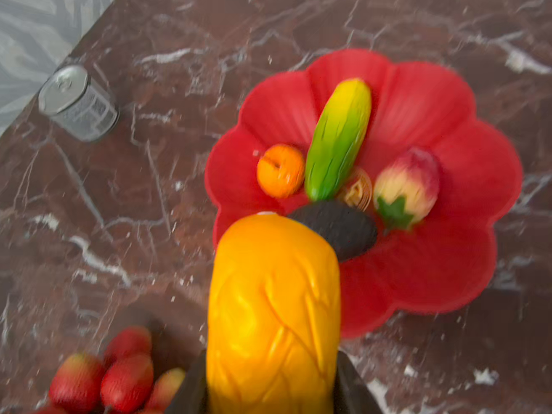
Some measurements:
Which should a helper touch first if told to work through the objects from left to right in this photo, the green fruit at (x=342, y=126) or the tin can at (x=72, y=99)? the tin can
Pulling the tin can at (x=72, y=99) to centre it in the picture: is the trailing edge its right or left side? left
